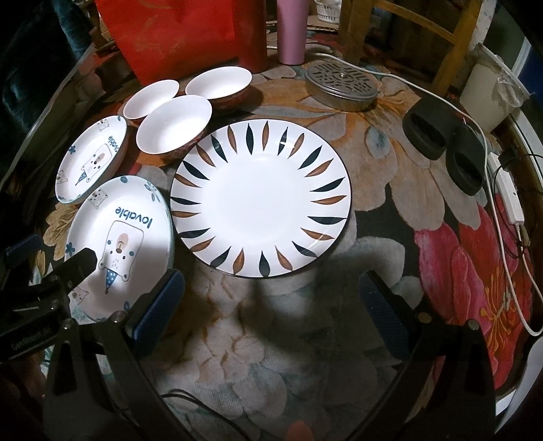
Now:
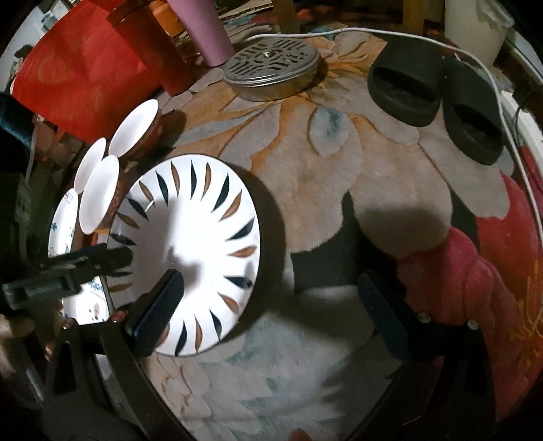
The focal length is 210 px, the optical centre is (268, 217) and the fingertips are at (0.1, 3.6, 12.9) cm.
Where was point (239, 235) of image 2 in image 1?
[324, 189]
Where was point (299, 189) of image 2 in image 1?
[361, 173]
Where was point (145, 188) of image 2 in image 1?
[231, 134]
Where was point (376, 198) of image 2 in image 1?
[404, 193]
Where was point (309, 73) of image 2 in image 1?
[368, 101]
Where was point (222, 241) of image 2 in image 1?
[307, 191]
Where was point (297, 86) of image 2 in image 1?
[359, 107]
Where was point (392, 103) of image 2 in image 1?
[418, 140]
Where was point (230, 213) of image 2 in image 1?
[317, 173]
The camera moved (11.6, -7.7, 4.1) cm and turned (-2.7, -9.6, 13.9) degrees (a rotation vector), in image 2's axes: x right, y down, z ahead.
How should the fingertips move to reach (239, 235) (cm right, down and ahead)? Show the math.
Same point in image 1: (324, 189)
Lens distortion: small
Without the rotation = (324, 189) rotated by (2.7, 9.6, -13.9) degrees = (354, 159)
Disparity in x = 354 - 239 = 115 px
Pixels from centre = 354 - 268 = 86 px
Depth = (focal length * move right - pixels from centre * move ahead) / disparity = (210 * 11.6 - 86 * 4.1) / 115 = (2436 - 352.6) / 115 = 2083.4 / 115 = 18.1 cm
Right of the camera = (x - centre x) * depth / focal length = (239 - 268) * 18.1 / 210 = -2.5 cm
Down from the camera = (y - centre y) * depth / focal length = (235 - 217) * 18.1 / 210 = 1.6 cm
From the fingertips = (right, down, depth) - fingertips = (-2.5, 1.6, 18.1) - (0.1, 3.6, 12.9) = (-2.6, -2.0, 5.2) cm
Would closing now pinch that exact spot? no
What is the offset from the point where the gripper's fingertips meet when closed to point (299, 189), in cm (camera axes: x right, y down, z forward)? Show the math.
Same point in image 1: (361, 173)
Lens distortion: too large to triangulate
Depth ≈ 18.9 cm
Right of the camera = (x - centre x) * depth / focal length = (299 - 268) * 18.9 / 210 = 2.8 cm
Down from the camera = (y - centre y) * depth / focal length = (189 - 217) * 18.9 / 210 = -2.5 cm
From the fingertips = (right, down, depth) - fingertips = (2.8, -2.5, 18.9) - (0.1, 3.6, 12.9) = (2.7, -6.1, 6.0) cm
Would closing now pinch that exact spot? no
